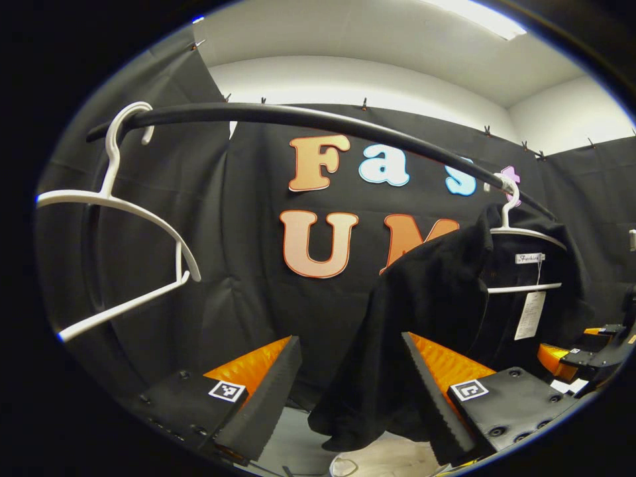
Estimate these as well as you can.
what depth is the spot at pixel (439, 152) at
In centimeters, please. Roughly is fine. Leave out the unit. 17
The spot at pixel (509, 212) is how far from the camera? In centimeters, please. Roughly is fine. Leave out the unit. 21
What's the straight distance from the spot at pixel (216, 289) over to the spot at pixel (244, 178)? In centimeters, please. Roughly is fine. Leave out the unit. 56
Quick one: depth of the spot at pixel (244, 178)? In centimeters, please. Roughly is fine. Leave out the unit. 91
